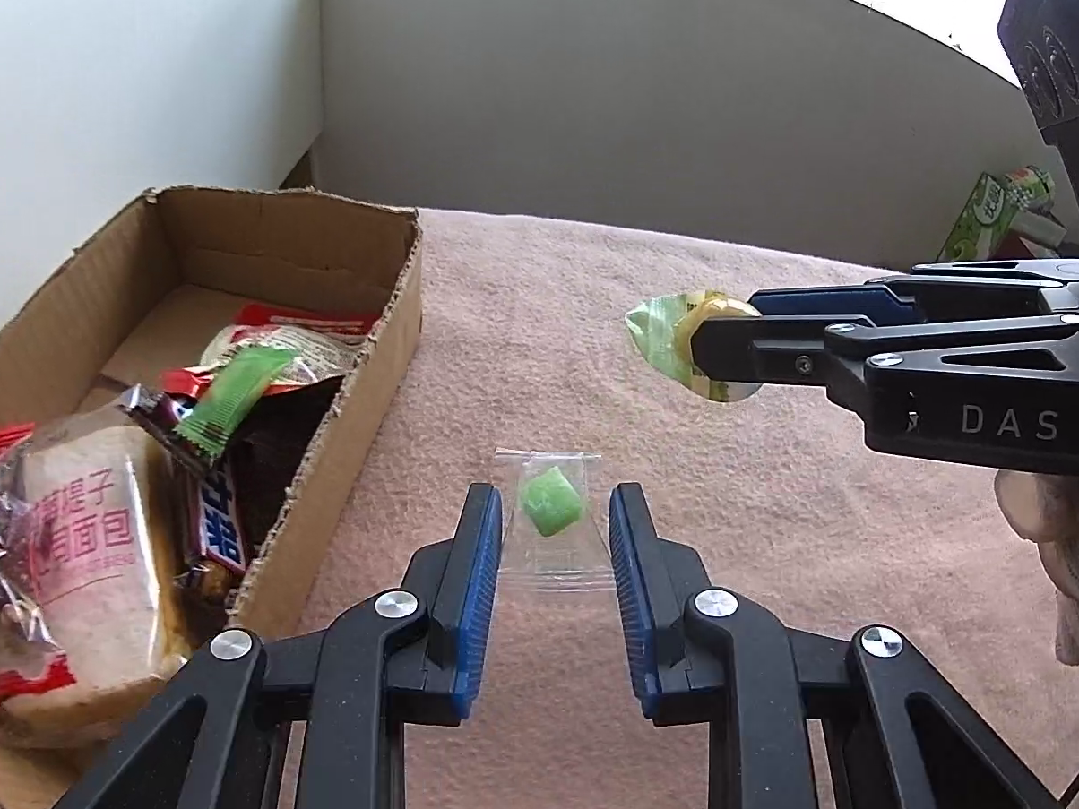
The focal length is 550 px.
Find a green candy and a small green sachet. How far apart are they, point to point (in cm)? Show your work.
Green candy: pixel (553, 502), depth: about 11.8 cm
Small green sachet: pixel (235, 403), depth: about 15.0 cm
Offset across the image: about 10.0 cm
Depth offset = 15.0 - 11.8 = 3.2 cm
Straight-line distance = sqrt(offset across the image^2 + depth offset^2) = sqrt(10.0^2 + 3.2^2) = 10.5 cm
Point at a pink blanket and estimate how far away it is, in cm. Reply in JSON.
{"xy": [584, 318], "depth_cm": 28.9}
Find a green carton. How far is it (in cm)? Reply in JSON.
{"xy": [992, 206], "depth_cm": 73.4}
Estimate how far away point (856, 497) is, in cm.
22.8
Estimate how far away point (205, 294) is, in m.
0.26
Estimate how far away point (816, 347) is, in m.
0.13
